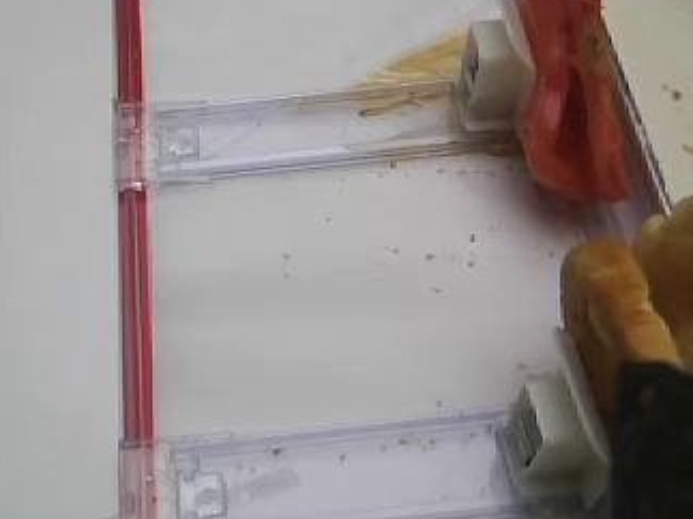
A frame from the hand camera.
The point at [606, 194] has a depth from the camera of 35 centimeters.
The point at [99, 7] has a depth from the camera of 44 centimeters.
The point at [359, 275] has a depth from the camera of 38 centimeters.
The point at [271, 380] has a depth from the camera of 35 centimeters.
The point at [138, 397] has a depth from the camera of 35 centimeters.
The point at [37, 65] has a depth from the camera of 42 centimeters.
